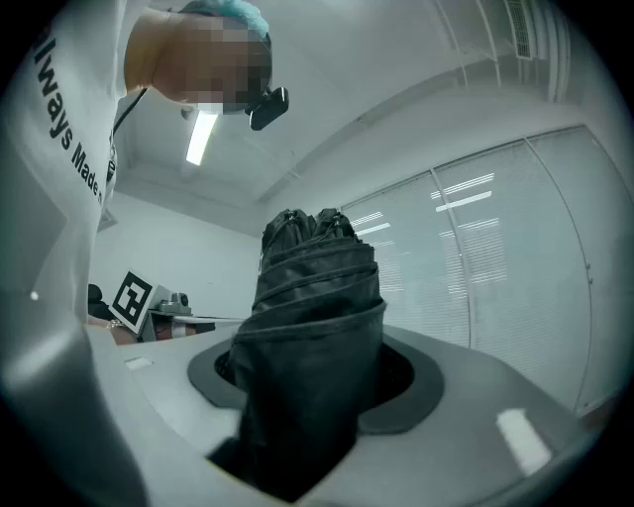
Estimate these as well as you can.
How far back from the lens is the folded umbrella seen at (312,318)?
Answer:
Approx. 7.1 centimetres.
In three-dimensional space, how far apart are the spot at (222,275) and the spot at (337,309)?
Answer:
Approx. 368.4 centimetres.
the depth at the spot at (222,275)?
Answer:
Approx. 301.9 centimetres.
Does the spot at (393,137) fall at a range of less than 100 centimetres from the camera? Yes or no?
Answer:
No.
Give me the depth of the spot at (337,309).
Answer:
Approx. 7.3 centimetres.
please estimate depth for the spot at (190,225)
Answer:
Approx. 266.1 centimetres.
